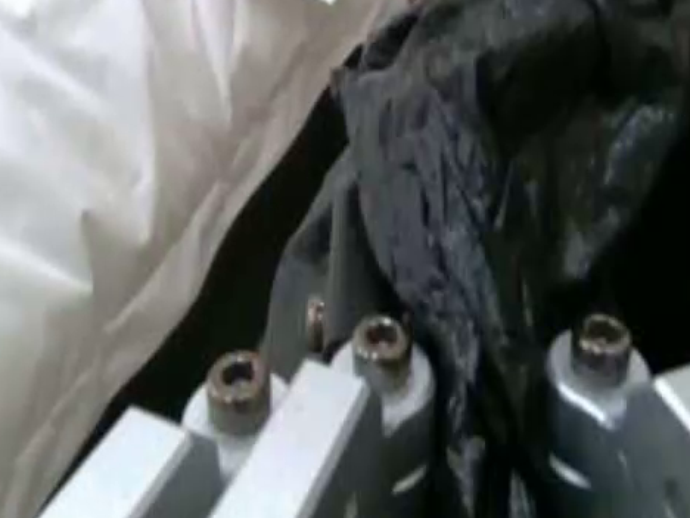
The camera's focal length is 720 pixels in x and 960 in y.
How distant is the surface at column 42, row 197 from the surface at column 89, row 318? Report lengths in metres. Straight line: 0.057 metres.
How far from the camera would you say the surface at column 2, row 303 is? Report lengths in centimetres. I'd say 35.0 centimetres.
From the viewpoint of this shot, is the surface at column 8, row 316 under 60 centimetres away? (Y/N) Y
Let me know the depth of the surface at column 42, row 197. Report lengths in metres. About 0.381 metres from the camera.
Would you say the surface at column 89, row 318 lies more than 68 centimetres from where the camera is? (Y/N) N
